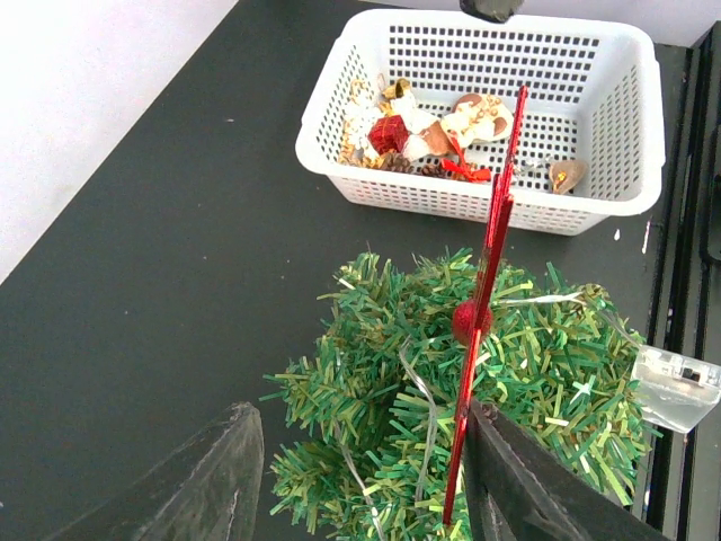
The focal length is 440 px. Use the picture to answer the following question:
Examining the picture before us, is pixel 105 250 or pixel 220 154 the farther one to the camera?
pixel 220 154

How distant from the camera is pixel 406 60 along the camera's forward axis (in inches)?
22.77

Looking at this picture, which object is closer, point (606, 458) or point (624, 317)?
point (606, 458)

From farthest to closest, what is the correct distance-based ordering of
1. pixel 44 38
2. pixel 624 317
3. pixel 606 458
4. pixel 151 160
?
pixel 151 160, pixel 44 38, pixel 624 317, pixel 606 458

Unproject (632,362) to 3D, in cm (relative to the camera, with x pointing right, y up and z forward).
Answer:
(12.1, -4.0, 19.6)

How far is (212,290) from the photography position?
1.666ft

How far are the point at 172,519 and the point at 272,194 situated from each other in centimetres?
53.2

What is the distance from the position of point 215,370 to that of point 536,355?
37.0 centimetres

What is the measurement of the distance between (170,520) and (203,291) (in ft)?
1.578

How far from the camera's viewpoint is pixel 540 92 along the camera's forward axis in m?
0.564

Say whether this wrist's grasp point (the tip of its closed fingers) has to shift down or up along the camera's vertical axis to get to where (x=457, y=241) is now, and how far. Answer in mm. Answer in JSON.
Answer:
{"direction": "up", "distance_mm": 68}

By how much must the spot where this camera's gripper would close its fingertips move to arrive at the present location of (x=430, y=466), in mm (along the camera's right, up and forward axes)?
(26, -42, 76)

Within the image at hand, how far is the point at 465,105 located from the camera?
54.2cm

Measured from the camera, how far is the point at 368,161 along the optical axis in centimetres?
54.4

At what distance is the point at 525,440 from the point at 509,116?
56.2cm

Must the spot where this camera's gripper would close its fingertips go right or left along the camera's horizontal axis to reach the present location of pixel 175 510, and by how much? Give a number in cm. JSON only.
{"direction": "left", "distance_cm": 2.4}

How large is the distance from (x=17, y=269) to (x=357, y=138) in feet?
1.497

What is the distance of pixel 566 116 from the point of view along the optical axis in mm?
568

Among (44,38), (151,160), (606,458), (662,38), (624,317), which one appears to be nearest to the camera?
(606,458)

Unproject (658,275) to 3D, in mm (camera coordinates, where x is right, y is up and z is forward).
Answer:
(317, -3, 469)

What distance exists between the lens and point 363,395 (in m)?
0.222

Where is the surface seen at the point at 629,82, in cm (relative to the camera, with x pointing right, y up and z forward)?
(29.0, 20.6, 47.6)

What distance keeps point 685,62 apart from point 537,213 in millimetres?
394

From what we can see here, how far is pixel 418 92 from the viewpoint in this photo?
0.606 m

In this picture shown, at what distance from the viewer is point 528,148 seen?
1.802 ft

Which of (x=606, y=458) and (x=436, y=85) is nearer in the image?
(x=606, y=458)

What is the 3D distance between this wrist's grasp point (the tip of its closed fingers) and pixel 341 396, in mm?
123
